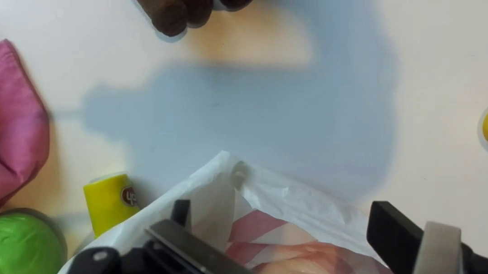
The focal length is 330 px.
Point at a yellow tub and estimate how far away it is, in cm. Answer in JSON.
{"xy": [106, 204], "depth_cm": 26.5}
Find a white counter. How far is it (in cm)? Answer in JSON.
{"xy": [439, 67], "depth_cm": 29.5}
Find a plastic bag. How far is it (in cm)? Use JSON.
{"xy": [289, 195], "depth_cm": 26.6}
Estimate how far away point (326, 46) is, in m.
0.290
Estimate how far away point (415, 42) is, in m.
0.291
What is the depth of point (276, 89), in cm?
29.5
